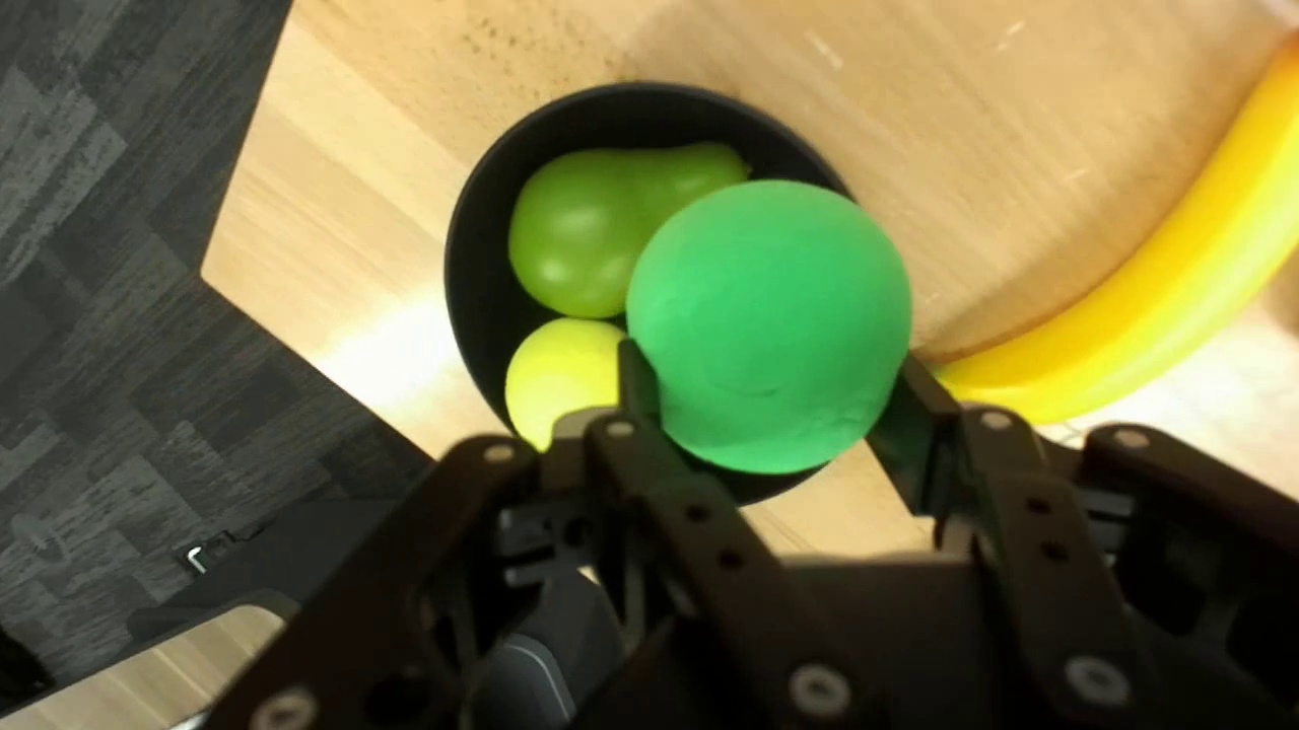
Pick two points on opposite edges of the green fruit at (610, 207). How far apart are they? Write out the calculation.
Real span ≈ 7.6 cm
Edges: (529, 294), (667, 148)
Span in pixels = sqrt((667 - 529)^2 + (294 - 148)^2) = 201 px
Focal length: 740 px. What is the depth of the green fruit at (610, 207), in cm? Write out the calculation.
Depth = focal length * real span / span in pixels = 740 * 7.6 / 201 = 28.0 cm
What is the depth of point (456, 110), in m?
0.326
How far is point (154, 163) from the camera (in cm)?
148.7
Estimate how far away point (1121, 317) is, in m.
0.261
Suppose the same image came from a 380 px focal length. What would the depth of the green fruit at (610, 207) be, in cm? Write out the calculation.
Depth = focal length * real span / span in pixels = 380 * 7.6 / 201 = 14.4 cm
